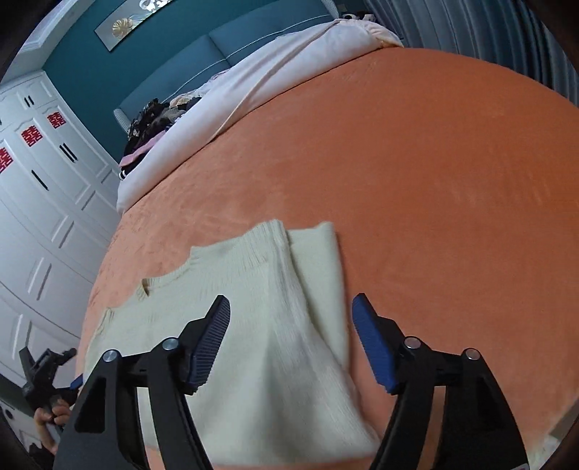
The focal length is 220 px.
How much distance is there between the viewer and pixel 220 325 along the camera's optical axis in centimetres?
10.1

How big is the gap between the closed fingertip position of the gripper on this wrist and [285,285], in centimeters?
8.1

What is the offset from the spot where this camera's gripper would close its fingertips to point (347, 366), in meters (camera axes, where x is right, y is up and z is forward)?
(0.042, -0.056, 0.019)

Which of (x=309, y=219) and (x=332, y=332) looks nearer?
(x=332, y=332)

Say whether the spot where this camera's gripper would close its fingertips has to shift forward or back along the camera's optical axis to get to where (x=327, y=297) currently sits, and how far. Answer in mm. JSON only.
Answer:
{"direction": "forward", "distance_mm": 61}

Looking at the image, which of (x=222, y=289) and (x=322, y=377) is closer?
(x=322, y=377)

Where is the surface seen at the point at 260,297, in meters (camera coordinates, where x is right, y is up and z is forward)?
(-0.030, -0.053, 0.221)

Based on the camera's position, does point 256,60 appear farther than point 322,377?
Yes

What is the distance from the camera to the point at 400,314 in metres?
0.154

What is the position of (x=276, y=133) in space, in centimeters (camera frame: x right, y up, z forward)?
(-3.2, 26.9, 49.7)

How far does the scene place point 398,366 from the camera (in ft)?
0.210

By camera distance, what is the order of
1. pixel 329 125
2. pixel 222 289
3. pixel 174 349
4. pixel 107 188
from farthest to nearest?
pixel 107 188 → pixel 329 125 → pixel 222 289 → pixel 174 349

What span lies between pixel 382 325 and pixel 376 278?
0.105m

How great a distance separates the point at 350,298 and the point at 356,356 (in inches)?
2.01

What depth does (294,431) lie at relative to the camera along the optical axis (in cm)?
12.5

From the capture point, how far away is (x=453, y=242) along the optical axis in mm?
162

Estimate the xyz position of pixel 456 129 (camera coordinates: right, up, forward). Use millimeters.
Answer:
(250, 172, 234)

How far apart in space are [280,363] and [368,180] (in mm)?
223

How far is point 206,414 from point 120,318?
1.093 ft

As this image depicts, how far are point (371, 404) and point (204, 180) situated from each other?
568mm

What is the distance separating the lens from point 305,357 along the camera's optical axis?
0.161 m

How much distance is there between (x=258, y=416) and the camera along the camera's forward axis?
5.57 inches

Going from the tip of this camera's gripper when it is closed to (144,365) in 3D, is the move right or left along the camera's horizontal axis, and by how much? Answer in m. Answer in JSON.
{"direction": "left", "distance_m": 0.057}

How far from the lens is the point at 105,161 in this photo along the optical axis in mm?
1493

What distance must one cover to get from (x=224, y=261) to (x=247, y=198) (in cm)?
12.5

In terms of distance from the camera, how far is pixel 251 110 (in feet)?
2.552

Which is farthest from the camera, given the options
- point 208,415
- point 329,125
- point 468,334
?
point 329,125
